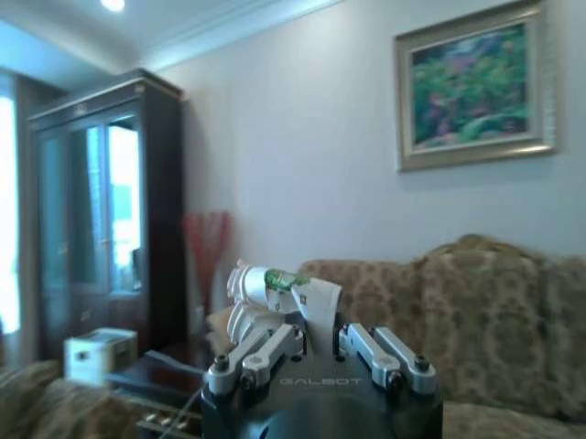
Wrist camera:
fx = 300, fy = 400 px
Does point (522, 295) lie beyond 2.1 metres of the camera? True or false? False.
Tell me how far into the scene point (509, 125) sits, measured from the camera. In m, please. 1.68 metres.
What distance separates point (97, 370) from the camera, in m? 1.89 metres.
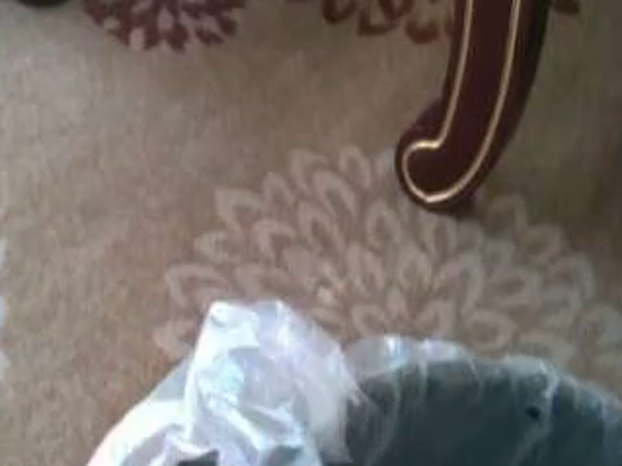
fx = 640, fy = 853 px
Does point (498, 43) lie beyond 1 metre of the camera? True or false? False.
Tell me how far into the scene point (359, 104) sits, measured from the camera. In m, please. 0.76 metres.
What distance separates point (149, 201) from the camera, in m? 0.63 metres.
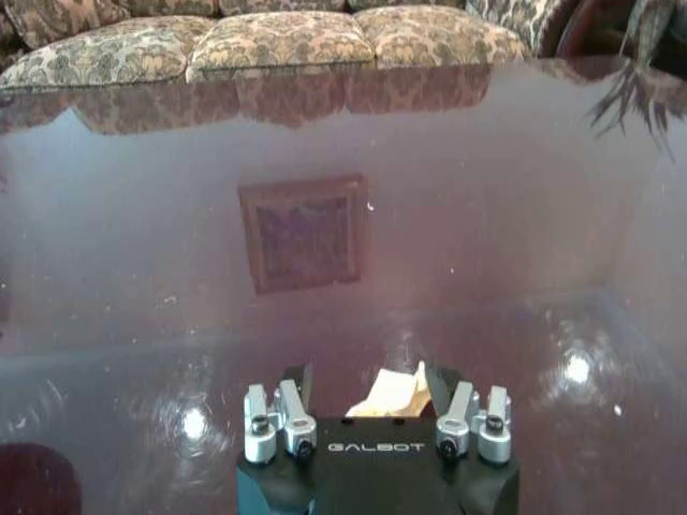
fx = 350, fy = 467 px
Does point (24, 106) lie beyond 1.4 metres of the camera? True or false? False.
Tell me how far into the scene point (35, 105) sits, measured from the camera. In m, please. 0.65 metres.
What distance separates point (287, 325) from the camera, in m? 0.28 metres.
